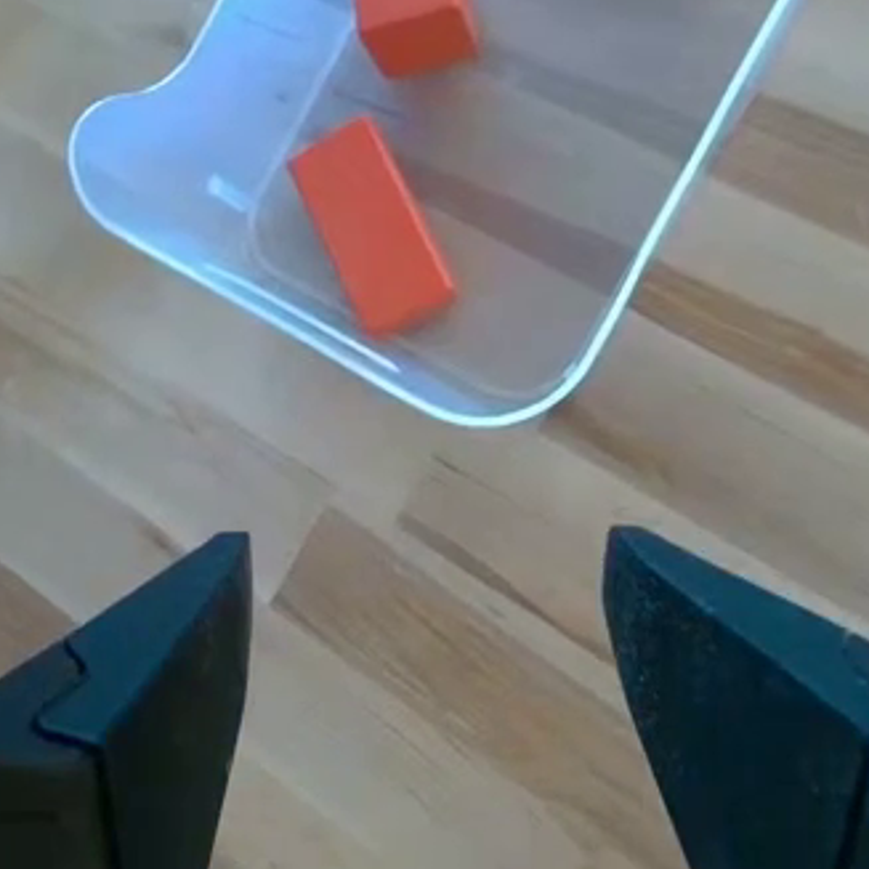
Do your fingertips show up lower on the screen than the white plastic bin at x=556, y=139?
yes

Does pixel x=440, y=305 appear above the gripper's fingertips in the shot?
yes

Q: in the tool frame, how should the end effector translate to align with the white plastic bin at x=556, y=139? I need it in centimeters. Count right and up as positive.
+5.1, +4.2

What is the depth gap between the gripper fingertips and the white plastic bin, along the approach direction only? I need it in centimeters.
18.2

